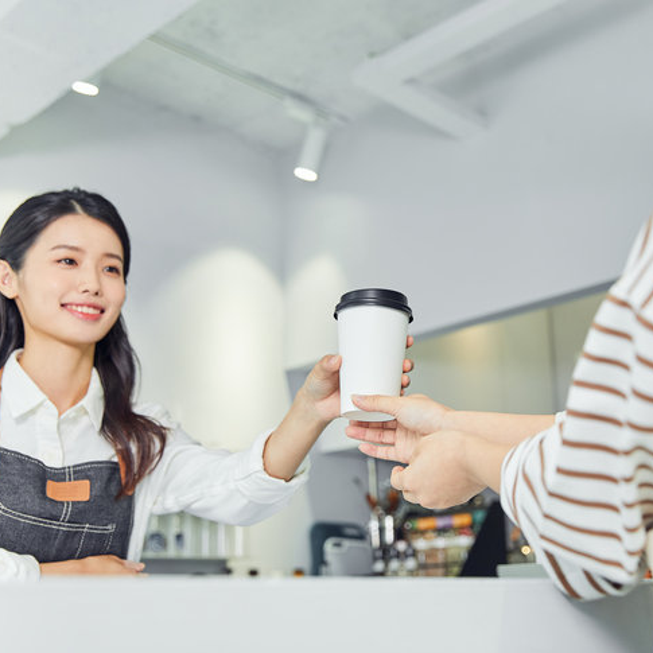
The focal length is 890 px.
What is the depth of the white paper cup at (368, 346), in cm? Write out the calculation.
Edge pixels: (373, 287), (373, 422)
Real size ≈ 15.7 cm
Size in the image = 422 - 287 = 135 px
Distance = focal length * real size / size in the image = 890 * 15.7 / 135 = 103.5 cm
